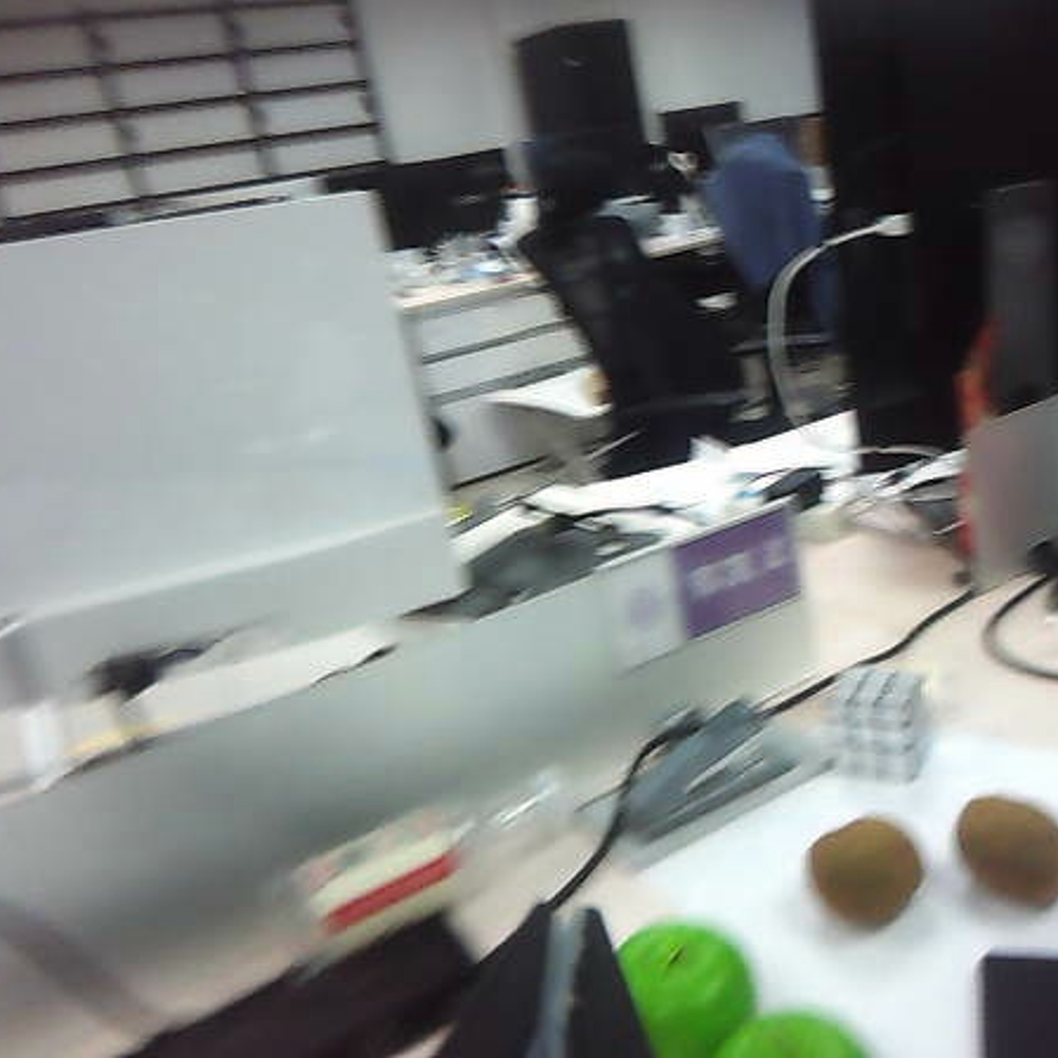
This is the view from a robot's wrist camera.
estimated width of the kiwis seen at column 865, row 867: 0.062 meters
the kiwis seen at column 865, row 867 z-depth: 0.609 meters
